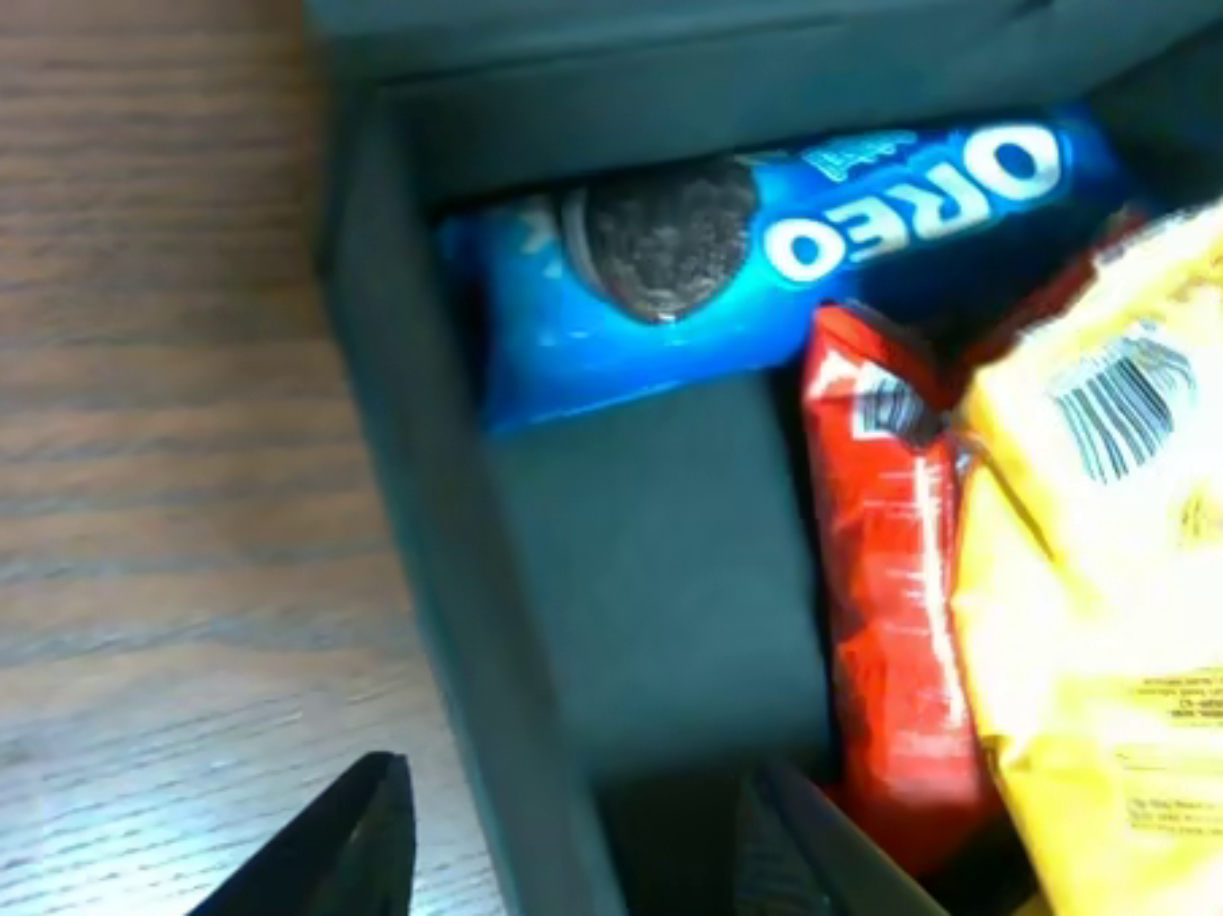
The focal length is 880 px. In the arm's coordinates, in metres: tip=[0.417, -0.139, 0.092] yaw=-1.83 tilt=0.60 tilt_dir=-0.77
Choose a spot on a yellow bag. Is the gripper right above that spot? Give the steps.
Yellow bag: at (1170, 595)
Where the gripper would land: (416, 667)
Error right in the image ≈ 0.119 m
Error up in the image ≈ 0.019 m
Image right, in the arm's axes = (cos(yaw), sin(yaw)) = (cos(-1.83), sin(-1.83)) = (-0.256, -0.967)
Image up, in the arm's axes = (-sin(yaw), cos(yaw)) = (0.967, -0.256)
Move = error right × image right + error up × image up = 0.119 × (-0.256, -0.967) + 0.019 × (0.967, -0.256) = (-0.012, -0.120) m
New position = tip + move = (0.417, -0.139) + (-0.012, -0.120) = (0.405, -0.259) m
Distance to move = √((-0.012)² + (-0.120)²) = 0.121 m
Lined up (within 0.02 m)? 0.121 ≥ 0.02, so no
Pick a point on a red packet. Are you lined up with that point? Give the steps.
Red packet: at (884, 595)
Where the gripper would land: (416, 667)
Error right in the image ≈ 0.084 m
Error up in the image ≈ 0.018 m
Image right, in the arm's axes = (cos(yaw), sin(yaw)) = (cos(-1.83), sin(-1.83)) = (-0.256, -0.967)
Image up, in the arm's axes = (-sin(yaw), cos(yaw)) = (0.967, -0.256)
Move = error right × image right + error up × image up = 0.084 × (-0.256, -0.967) + 0.018 × (0.967, -0.256) = (-0.004, -0.086) m
New position = tip + move = (0.417, -0.139) + (-0.004, -0.086) = (0.413, -0.225) m
Distance to move = √((-0.004)² + (-0.086)²) = 0.086 m
Lined up (within 0.02 m)? 0.086 ≥ 0.02, so no
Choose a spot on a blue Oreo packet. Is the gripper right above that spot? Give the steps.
Blue Oreo packet: at (781, 231)
Where the gripper would land: (416, 667)
Error right in the image ≈ 0.062 m
Error up in the image ≈ 0.088 m
Image right, in the arm's axes = (cos(yaw), sin(yaw)) = (cos(-1.83), sin(-1.83)) = (-0.256, -0.967)
Image up, in the arm's axes = (-sin(yaw), cos(yaw)) = (0.967, -0.256)
Move = error right × image right + error up × image up = 0.062 × (-0.256, -0.967) + 0.088 × (0.967, -0.256) = (0.069, -0.082) m
New position = tip + move = (0.417, -0.139) + (0.069, -0.082) = (0.486, -0.221) m
Distance to move = √(0.069² + (-0.082)²) = 0.107 m
Lined up (within 0.02 m)? 0.107 ≥ 0.02, so no
